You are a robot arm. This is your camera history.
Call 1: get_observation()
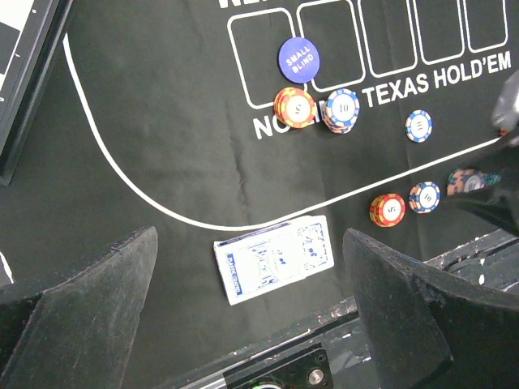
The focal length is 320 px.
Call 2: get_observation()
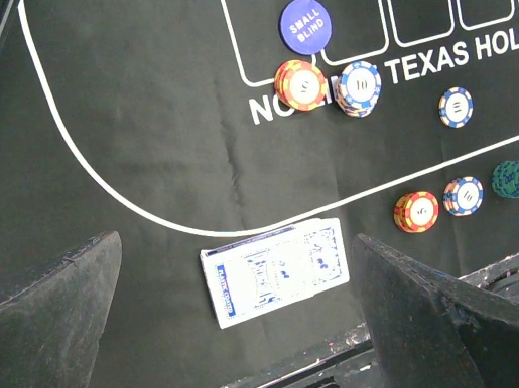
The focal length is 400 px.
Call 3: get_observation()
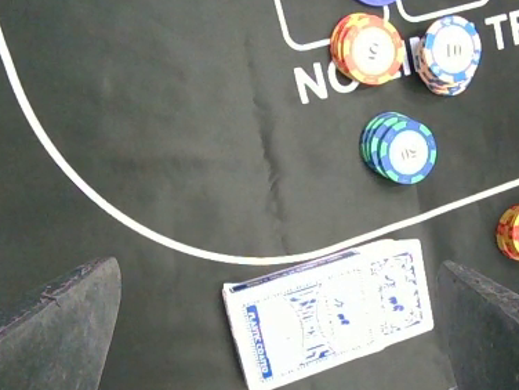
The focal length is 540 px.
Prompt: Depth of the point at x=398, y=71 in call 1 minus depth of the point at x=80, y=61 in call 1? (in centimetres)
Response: 10.2

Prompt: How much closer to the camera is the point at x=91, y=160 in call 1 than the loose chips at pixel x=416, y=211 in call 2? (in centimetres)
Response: 9.6

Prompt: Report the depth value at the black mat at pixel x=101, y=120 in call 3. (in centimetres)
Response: 30.5

